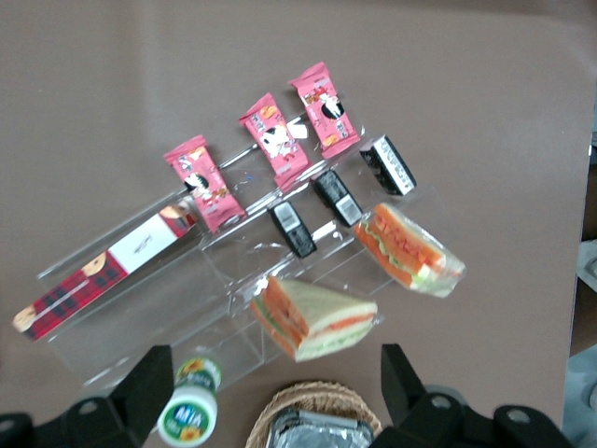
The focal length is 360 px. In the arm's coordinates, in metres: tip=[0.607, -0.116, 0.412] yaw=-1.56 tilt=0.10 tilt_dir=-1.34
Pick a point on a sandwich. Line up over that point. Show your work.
Sandwich: at (313, 321)
Spot straight below the gripper: (271, 231)
Error right in the image ~ 0.034 m
Error up in the image ~ -0.053 m
Image right, in the arm's axes = (cos(yaw), sin(yaw)) = (cos(-1.56), sin(-1.56)) = (0.011, -1.000)
Image up, in the arm's axes = (-sin(yaw), cos(yaw)) = (1.000, 0.011)
Move = error right * image right + error up * image up = 0.034 * (0.011, -1.000) + (-0.053) * (1.000, 0.011) = (-0.053, -0.035) m
Target = tip + move = (0.607, -0.116) + (-0.053, -0.035) = (0.554, -0.151) m
Length of the move = sqrt((-0.053)**2 + (-0.035)**2) = 0.064 m
Lined up before moving (within 0.02 m)? 0.064 >= 0.02, so no
